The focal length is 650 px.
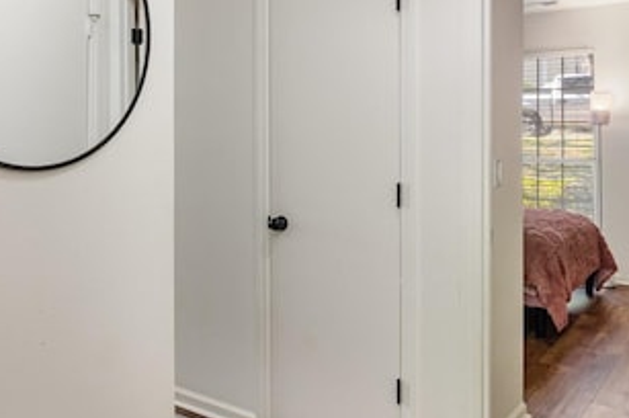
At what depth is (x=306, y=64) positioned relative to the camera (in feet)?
8.95

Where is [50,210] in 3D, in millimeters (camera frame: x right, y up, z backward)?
(-593, -2, -1411)

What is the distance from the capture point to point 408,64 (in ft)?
8.05

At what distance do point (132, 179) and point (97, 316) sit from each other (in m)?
0.35

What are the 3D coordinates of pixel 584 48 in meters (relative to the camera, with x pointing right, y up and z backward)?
(2.56, 1.54, -6.56)

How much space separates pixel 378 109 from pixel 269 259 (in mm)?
818

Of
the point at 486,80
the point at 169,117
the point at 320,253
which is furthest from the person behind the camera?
the point at 320,253

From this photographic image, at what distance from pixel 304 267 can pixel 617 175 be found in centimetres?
470

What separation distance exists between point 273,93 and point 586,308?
3.61 metres

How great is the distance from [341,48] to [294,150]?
46 centimetres

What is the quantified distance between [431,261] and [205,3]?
1586mm

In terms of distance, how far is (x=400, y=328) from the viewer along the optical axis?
2.55 metres

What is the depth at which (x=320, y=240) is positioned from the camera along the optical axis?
2.75 metres

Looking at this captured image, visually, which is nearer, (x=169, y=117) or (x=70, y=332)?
(x=70, y=332)

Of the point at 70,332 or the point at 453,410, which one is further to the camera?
the point at 453,410

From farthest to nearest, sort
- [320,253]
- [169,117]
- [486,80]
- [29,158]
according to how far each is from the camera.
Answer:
1. [320,253]
2. [486,80]
3. [169,117]
4. [29,158]

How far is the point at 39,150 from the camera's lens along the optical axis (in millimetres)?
1368

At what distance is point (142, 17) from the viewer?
1.63m

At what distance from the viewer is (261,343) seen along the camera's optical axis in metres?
2.91

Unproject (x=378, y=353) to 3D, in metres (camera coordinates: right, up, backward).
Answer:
(0.24, -0.57, -2.61)

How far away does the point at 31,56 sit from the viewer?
135cm

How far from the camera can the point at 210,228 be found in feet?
10.1

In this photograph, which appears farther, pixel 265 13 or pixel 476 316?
pixel 265 13
